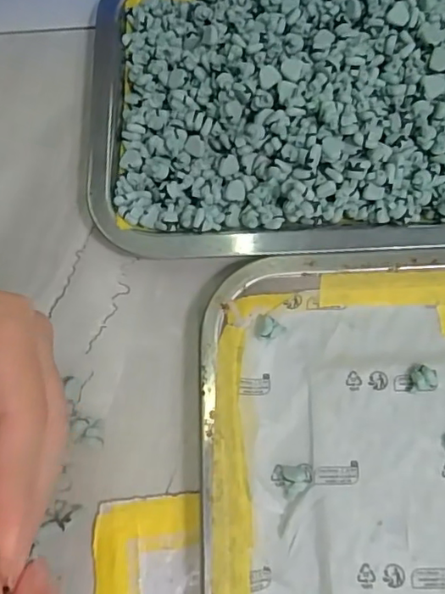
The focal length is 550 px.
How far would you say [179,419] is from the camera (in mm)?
280

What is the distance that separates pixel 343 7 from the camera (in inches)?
12.60

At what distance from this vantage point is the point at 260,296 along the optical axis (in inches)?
11.37

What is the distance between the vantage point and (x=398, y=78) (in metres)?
0.29

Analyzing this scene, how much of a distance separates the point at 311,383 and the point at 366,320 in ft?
0.15

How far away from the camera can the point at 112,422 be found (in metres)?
0.28

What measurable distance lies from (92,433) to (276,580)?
0.11 metres

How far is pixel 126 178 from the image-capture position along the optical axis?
0.30 meters

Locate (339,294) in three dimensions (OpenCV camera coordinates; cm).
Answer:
(6.2, -0.1, 29.0)

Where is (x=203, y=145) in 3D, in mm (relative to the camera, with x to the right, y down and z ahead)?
(-10, -85, 304)

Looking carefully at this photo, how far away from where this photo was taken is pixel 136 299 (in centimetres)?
30.0

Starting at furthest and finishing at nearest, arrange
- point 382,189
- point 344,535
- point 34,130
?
point 34,130
point 382,189
point 344,535

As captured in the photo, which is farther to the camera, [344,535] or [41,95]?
[41,95]

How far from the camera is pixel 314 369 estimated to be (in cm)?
28.5

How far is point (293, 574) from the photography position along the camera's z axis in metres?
0.26

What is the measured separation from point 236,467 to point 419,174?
17.7 cm

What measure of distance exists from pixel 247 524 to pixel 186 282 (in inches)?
4.82

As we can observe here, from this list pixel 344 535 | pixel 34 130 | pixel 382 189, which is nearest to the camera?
pixel 344 535

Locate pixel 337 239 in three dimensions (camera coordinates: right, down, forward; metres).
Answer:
(0.061, -0.030, 0.287)

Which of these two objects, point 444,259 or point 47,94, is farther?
point 47,94

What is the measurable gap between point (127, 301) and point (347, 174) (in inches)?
5.30

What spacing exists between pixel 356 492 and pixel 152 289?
0.14 m

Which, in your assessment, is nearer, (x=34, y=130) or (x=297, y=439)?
(x=297, y=439)
